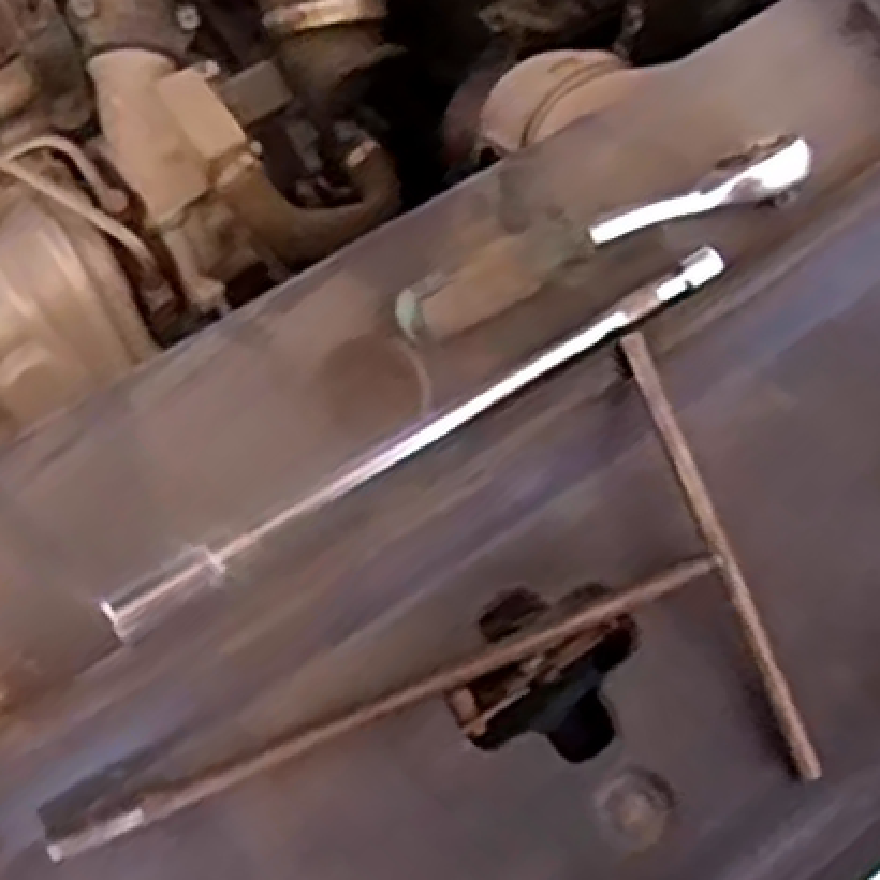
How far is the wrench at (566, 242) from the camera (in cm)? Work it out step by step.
Opposite edges: (395, 320), (809, 146)
True span across the view ≈ 19.5 cm
Apparent span = sqrt((809 - 395)^2 + (320 - 146)^2) = 449 px
Focal length ≈ 1290 px
Distance = focal length * true span / apparent span = 1290 * 19.5 / 449 = 56.0 cm
